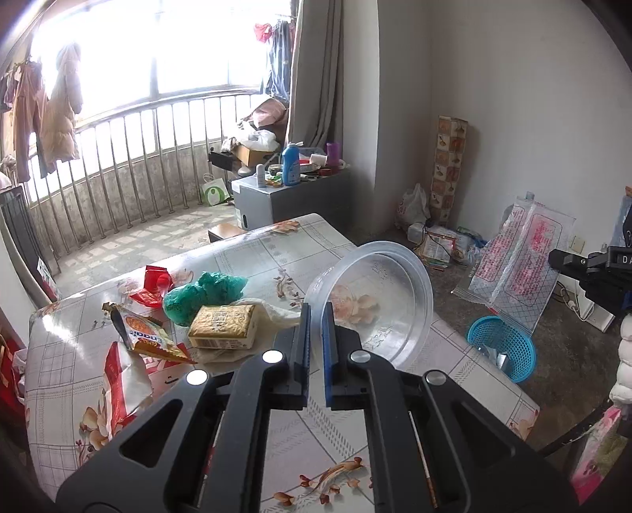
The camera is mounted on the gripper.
Prompt: Is it the case that the surface at (343, 384) lies farther from the camera than the surface at (406, 324)?
[A] No [B] Yes
Response: A

Prompt: Is it the case that the surface at (207, 93) lies farther from the camera than the surface at (481, 354)?
[A] Yes [B] No
Response: A

Prompt: Is it the case that the surface at (256, 79) lies farther from the camera than the surface at (278, 55)?
[A] No [B] Yes
Response: B

Prompt: How much distance lies between the surface at (278, 55) and the surface at (338, 215), point to point?
[A] 0.4 m [B] 0.6 m [C] 1.5 m [D] 0.9 m
Response: C

Prompt: Need depth of the surface at (338, 215) from the camera.
[A] 0.7 m [B] 1.4 m [C] 2.8 m
Response: B

Prompt: If you measured straight from the surface at (343, 384) to the surface at (406, 324) with a ruler, what would you get? Roughly is fine.
Response: 0.1 m

